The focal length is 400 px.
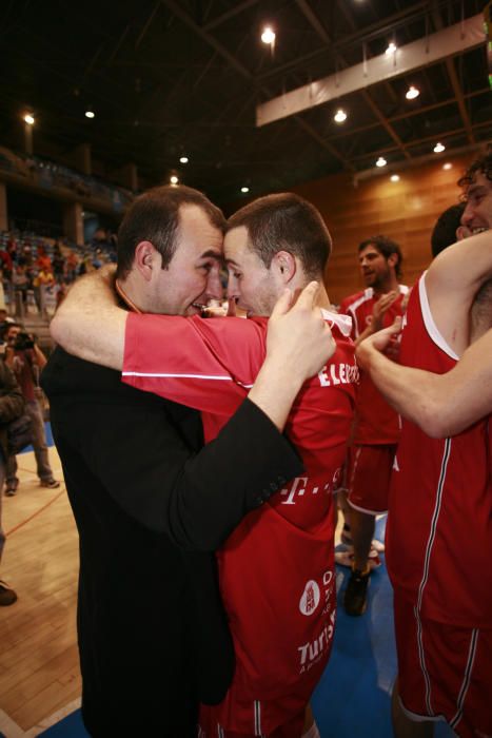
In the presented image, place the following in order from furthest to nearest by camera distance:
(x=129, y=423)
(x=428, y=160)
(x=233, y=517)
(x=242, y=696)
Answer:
(x=428, y=160), (x=242, y=696), (x=129, y=423), (x=233, y=517)

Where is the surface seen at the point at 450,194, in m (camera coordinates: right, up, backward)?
(6.68, 5.70, -13.18)

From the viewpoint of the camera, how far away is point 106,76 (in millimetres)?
10266

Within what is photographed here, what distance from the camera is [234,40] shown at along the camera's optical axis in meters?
8.73

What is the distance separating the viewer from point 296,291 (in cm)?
117

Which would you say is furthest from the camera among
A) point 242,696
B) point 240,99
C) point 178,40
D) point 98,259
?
point 98,259

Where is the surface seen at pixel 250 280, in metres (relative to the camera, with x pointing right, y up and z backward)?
(0.01, 0.26, -1.20)

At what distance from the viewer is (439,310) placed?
127 cm

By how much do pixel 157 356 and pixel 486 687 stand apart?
1.35m

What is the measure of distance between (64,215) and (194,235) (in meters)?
19.2

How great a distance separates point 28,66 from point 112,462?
13371mm

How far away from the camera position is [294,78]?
9930 millimetres

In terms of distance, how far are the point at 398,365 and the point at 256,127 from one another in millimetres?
12424

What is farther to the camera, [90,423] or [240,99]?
[240,99]

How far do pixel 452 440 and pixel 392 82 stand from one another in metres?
12.0

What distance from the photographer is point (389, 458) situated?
2684 millimetres

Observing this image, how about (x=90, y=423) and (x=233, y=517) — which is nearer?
(x=233, y=517)

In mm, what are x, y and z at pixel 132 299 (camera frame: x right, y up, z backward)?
(-329, 199, -1166)

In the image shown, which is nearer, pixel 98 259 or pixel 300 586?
pixel 300 586

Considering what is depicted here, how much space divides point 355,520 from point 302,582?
69.9 inches

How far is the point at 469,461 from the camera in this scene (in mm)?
1240

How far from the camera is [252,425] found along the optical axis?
2.29 feet

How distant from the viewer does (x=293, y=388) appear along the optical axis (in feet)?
2.51
